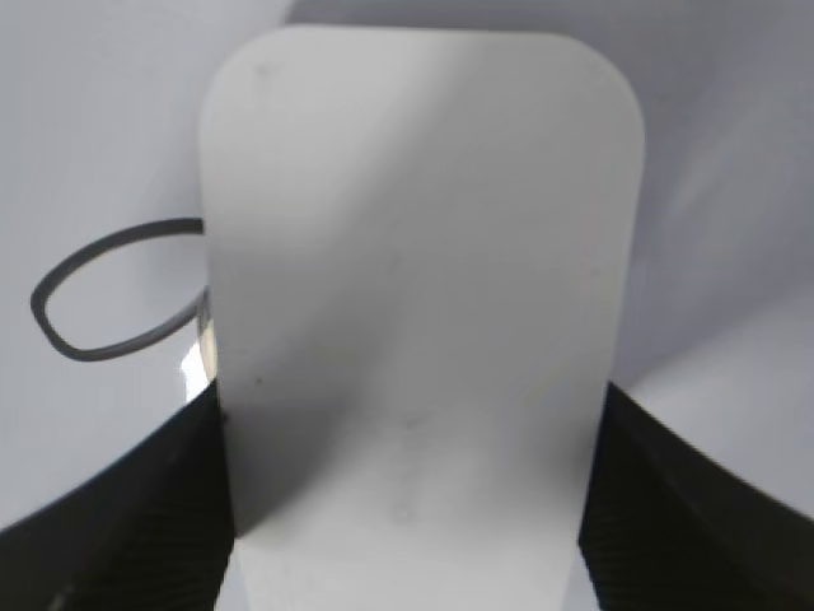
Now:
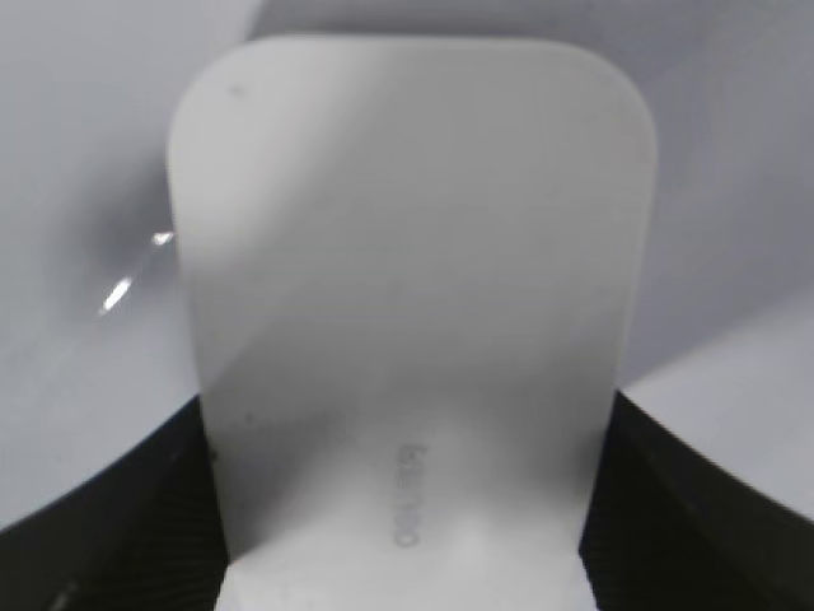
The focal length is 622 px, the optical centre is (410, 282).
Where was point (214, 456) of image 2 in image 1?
on the gripper
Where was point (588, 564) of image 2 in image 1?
on the gripper
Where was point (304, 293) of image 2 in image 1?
out of view
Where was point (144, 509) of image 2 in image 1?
on the gripper
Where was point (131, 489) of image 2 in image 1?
on the gripper
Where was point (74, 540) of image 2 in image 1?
on the gripper
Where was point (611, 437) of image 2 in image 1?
on the gripper
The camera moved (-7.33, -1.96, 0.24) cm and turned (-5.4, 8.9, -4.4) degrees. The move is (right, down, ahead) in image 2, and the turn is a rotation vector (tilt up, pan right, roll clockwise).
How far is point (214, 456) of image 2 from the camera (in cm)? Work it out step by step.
Same point in image 1: it moves with the camera, so can't triangulate
Depth ~ 9.7 cm
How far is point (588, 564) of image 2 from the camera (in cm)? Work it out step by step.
Same point in image 1: it moves with the camera, so can't triangulate
Depth ~ 10.5 cm
